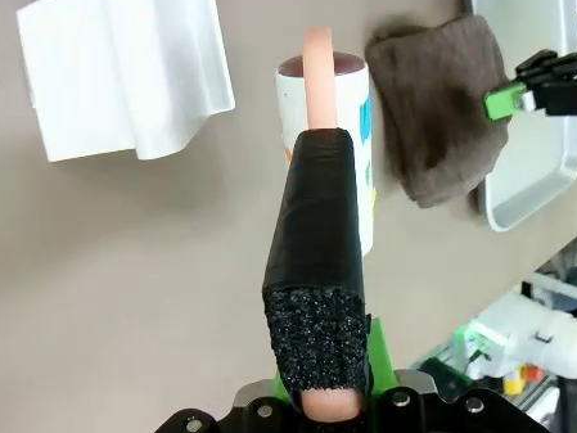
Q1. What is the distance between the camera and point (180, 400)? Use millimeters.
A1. 376 mm

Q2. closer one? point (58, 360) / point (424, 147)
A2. point (58, 360)

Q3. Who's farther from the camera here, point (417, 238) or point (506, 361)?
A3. point (506, 361)

